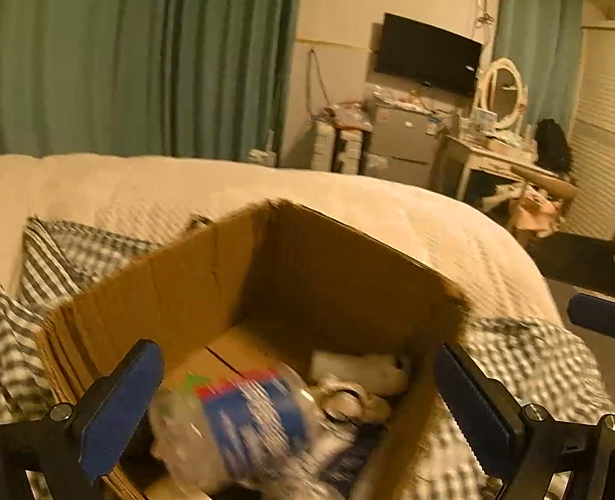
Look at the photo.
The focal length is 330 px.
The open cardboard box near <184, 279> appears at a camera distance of 27.1 centimetres.
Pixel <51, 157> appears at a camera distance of 62.4 centimetres.
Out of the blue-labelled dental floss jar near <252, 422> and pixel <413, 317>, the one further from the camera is pixel <413, 317>.
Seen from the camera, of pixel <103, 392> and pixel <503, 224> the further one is pixel <503, 224>.
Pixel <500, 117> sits 194.7 centimetres from the camera.
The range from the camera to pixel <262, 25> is 180.4 centimetres.
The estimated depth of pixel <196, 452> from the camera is 13.3 centimetres.
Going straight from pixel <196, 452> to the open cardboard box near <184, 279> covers 16.6 centimetres.
